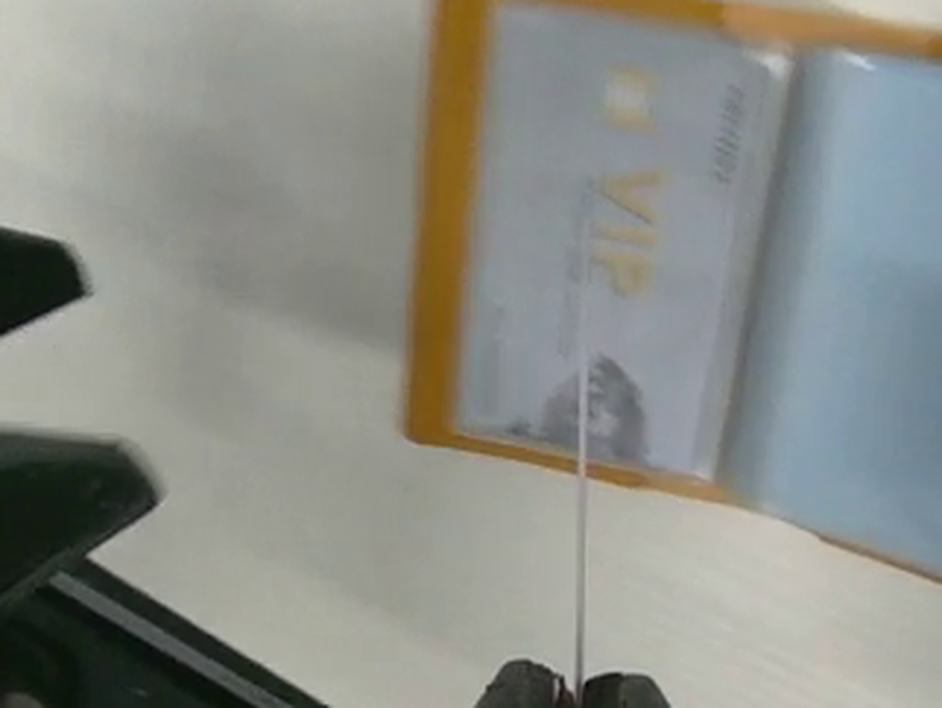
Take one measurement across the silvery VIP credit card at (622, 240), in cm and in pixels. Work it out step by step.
Real size ≈ 6.0 cm
Endpoints: (473, 216), (753, 261)
Size in the image = √((753 − 473)² + (261 − 216)²) = 284 px
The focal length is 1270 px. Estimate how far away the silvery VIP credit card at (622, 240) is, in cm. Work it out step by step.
Distance from the camera = focal length × real size / size in the image = 1270 × 6.0 / 284 = 26.8 cm
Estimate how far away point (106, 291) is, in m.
0.384
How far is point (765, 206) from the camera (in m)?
0.249
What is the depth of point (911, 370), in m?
0.244
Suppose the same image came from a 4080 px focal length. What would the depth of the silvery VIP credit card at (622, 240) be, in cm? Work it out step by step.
Distance from the camera = focal length × real size / size in the image = 4080 × 6.0 / 284 = 86.2 cm
